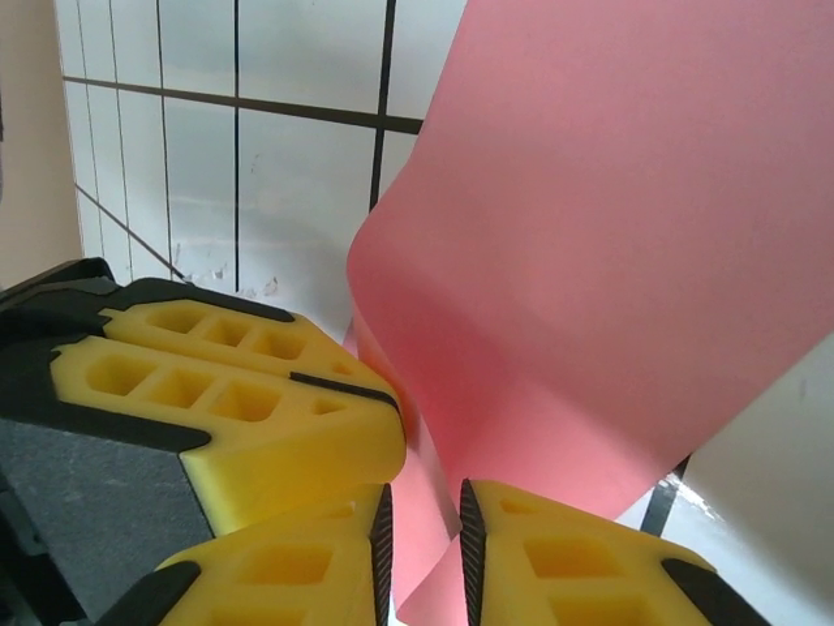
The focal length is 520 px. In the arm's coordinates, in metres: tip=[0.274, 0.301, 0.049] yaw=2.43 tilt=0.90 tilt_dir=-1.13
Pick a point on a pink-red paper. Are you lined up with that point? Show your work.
Pink-red paper: at (592, 264)
Spot straight below the gripper: (553, 451)
Offset right in the image ≈ 0.010 m
Offset up in the image ≈ 0.043 m
Image right, in the arm's axes = (cos(yaw), sin(yaw)) = (cos(2.43), sin(2.43)) = (-0.757, 0.653)
Image up, in the arm's axes = (-sin(yaw), cos(yaw)) = (-0.653, -0.757)
Move = offset right · image right + offset up · image up = 0.010 · (-0.757, 0.653) + 0.043 · (-0.653, -0.757) = (-0.036, -0.026) m
Target = tip + move = (0.274, 0.301) + (-0.036, -0.026) = (0.238, 0.275) m
Distance to move = √((-0.036)² + (-0.026)²) = 0.044 m
Lined up (within 0.02 m)? 0.044 ≥ 0.02, so no
